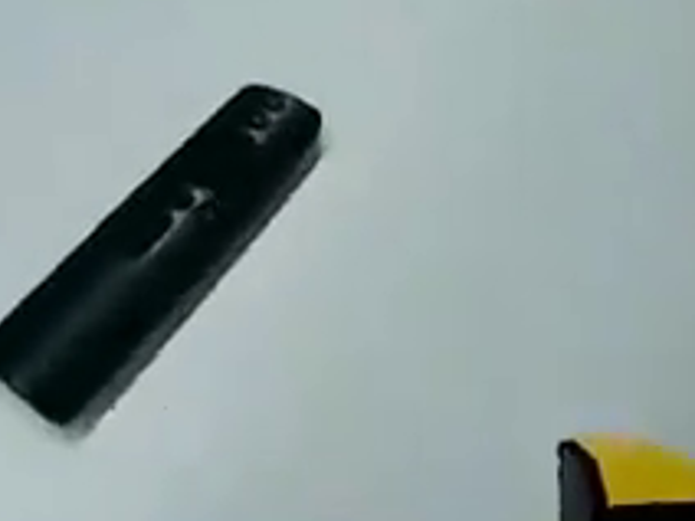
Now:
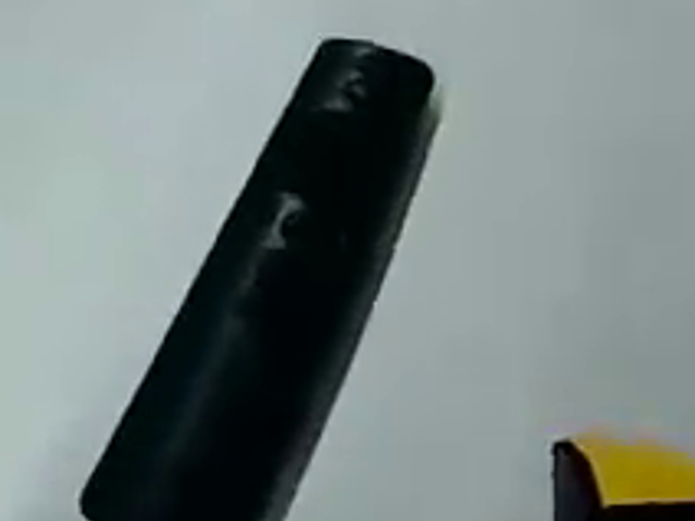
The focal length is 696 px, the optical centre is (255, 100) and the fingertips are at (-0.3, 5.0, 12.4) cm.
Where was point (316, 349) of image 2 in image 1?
[176, 290]
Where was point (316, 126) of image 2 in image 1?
[225, 143]
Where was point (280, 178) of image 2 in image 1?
[186, 175]
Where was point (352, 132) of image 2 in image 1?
[254, 152]
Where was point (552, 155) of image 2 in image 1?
[412, 196]
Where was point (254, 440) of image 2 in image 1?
[111, 335]
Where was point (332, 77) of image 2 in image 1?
[246, 111]
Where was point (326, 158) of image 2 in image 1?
[227, 167]
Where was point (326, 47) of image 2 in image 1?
[246, 89]
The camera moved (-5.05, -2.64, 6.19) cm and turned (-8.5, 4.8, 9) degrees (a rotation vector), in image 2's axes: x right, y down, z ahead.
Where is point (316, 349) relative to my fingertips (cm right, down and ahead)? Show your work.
Match in image 1: (176, 290)
Lens distortion: small
Corrected for the turn = (176, 290) rotated by (8.5, -4.8, -9) degrees = (142, 199)
Disparity in x = 142 - 316 = -174 px
Pixels from centre = 142 - 255 = -113 px
Depth = (focal length * move right - pixels from centre * move ahead) / disparity = (696 * (-5.05) - (-113) * 6.19) / (-174) = (-3514.8 - (-699.47)) / (-174) = -2815.33 / (-174) = 16.2 cm
Right of the camera ~ 1.5 cm
Down from the camera ~ 6.1 cm
Offset = (right, down, depth) - fingertips = (1.5, 6.1, 16.2) - (-0.3, 5.0, 12.4) = (1.8, 1.1, 3.8) cm
Between the fingers? no
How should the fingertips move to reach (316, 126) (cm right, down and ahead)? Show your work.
Match in image 1: (225, 143)
Lens distortion: small
Corrected for the turn = (225, 143) rotated by (8.5, -4.8, -9) degrees = (165, 49)
Disparity in x = 165 - 316 = -151 px
Pixels from centre = 165 - 255 = -90 px
Depth = (focal length * move right - pixels from centre * move ahead) / disparity = (696 * (-5.05) - (-90) * 6.19) / (-151) = (-3514.8 - (-557.1)) / (-151) = -2957.7 / (-151) = 19.6 cm
Right of the camera = (x - centre x) * depth / focal length = (316 - 255) * 19.6 / 696 = 1.7 cm
Down from the camera = (y - centre y) * depth / focal length = (126 - 100) * 19.6 / 696 = 0.7 cm
Offset = (right, down, depth) - fingertips = (1.7, 0.7, 19.6) - (-0.3, 5.0, 12.4) = (2.0, -4.3, 7.2) cm
Between the fingers? no
